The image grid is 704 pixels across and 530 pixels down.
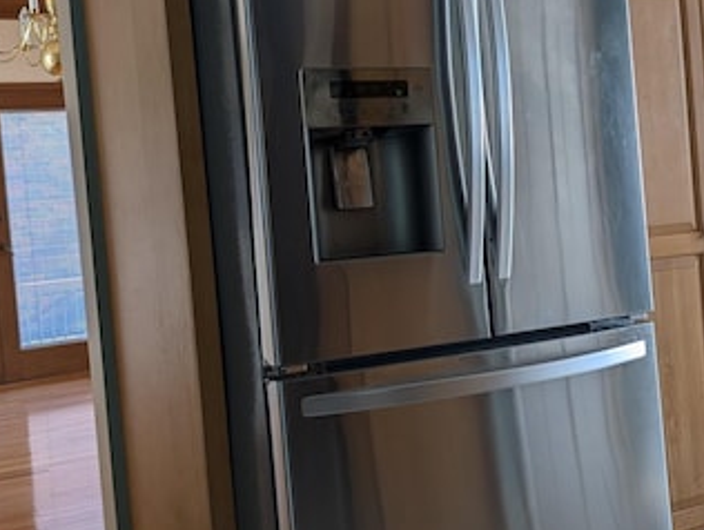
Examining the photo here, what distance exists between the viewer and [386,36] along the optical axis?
1.88 m

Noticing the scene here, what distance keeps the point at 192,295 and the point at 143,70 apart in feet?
1.74

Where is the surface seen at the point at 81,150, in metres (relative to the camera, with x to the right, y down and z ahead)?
(-0.71, -0.30, 2.58)

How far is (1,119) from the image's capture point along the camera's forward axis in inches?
266

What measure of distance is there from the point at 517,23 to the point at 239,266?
30.4 inches

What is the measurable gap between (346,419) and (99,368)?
1.01 meters

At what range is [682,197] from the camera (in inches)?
104

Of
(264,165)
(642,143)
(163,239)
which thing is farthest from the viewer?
(642,143)

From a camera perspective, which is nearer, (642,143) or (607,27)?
(607,27)

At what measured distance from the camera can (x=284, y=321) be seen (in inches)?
71.6

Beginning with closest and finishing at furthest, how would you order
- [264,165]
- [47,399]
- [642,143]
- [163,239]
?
1. [264,165]
2. [163,239]
3. [642,143]
4. [47,399]

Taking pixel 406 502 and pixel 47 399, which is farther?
pixel 47 399

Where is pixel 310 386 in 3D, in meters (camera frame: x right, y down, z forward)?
(-0.08, 0.23, 1.84)

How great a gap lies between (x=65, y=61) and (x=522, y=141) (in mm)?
1283

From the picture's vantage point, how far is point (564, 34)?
211 centimetres

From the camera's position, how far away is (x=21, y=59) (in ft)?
22.1

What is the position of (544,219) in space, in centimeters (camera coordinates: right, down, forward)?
(41, -10, 206)

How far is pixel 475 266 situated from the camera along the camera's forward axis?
6.38 feet

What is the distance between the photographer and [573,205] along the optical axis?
6.89ft

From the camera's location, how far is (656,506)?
7.35ft

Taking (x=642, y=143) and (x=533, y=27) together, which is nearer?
(x=533, y=27)

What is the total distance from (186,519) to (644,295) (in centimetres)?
115

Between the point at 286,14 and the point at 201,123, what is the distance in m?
0.33
